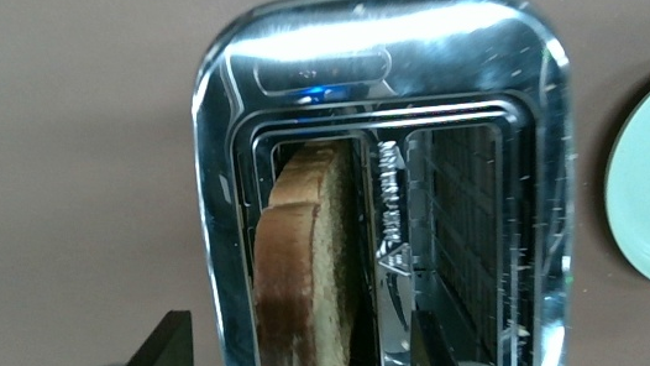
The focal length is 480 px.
For the toaster seen at (439, 74) to get to the slice seen at (307, 277), it must be dragged across the image to the left.
Sliding the toaster seen at (439, 74) over to the slice seen at (307, 277) would move it in the image in this vertical direction: down.
